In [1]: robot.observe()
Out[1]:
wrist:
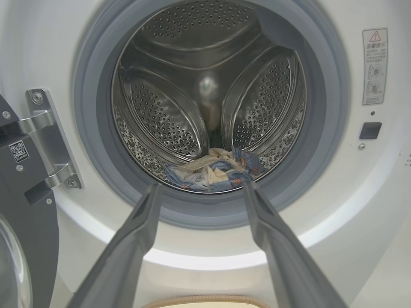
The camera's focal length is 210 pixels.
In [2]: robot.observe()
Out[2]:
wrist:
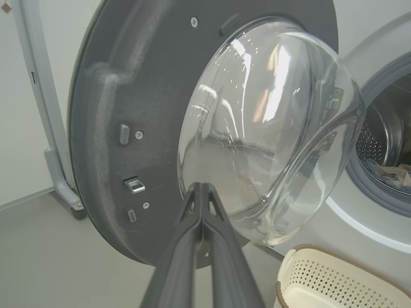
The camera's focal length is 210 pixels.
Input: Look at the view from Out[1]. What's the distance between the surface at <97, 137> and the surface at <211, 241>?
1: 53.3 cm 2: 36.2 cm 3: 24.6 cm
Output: 3
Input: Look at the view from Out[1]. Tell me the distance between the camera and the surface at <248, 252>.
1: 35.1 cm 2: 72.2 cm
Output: 1
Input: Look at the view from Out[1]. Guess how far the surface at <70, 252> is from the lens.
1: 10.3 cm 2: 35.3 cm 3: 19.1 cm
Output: 2
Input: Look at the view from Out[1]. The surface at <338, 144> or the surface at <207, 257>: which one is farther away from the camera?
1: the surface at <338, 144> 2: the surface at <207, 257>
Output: 2
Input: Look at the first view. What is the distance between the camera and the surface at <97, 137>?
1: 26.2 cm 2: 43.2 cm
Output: 1
